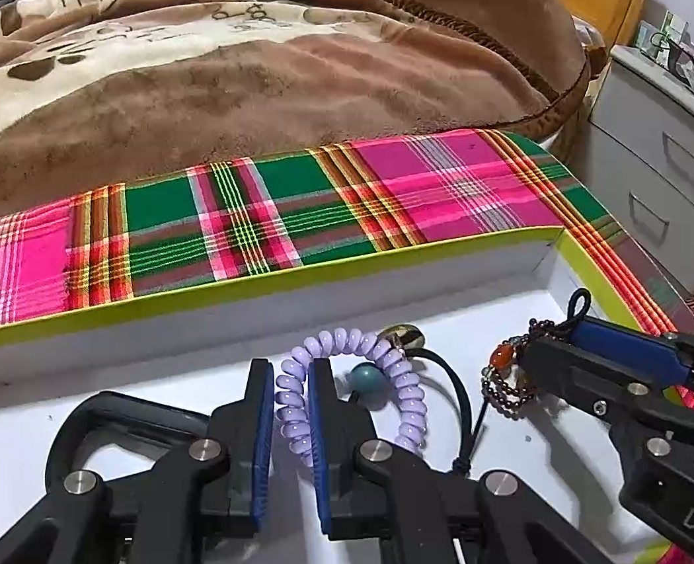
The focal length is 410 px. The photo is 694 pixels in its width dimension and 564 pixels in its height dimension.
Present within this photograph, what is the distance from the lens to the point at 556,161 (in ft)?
0.987

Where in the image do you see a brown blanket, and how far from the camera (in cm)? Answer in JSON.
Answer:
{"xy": [199, 68], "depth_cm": 42.3}

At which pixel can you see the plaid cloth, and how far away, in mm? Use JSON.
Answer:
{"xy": [36, 260], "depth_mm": 157}

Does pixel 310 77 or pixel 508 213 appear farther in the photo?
pixel 310 77

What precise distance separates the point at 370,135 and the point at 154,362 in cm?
31.1

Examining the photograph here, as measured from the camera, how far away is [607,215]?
26.5 centimetres

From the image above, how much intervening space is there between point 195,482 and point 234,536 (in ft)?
0.045

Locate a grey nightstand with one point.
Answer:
(675, 172)

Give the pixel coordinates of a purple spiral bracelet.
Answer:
(353, 341)

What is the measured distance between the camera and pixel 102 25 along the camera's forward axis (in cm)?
54.7

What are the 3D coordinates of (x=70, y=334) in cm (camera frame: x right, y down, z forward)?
(-9.3, 1.9, 11.4)

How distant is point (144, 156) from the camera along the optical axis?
31.8 cm

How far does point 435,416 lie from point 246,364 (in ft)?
0.241

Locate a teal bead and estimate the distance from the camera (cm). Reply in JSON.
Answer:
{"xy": [364, 376], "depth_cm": 13.8}

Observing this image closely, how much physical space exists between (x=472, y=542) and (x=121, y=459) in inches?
4.42

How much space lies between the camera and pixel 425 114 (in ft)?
1.381

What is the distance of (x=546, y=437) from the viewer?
0.145 metres

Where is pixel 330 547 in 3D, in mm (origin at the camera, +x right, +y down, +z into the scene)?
(-2, 85, 110)

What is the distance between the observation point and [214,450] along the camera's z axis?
7.6 centimetres

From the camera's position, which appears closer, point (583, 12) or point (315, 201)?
point (315, 201)

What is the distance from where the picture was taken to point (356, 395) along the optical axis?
0.138 metres

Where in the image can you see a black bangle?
[88,416]

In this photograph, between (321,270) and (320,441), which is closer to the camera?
(320,441)
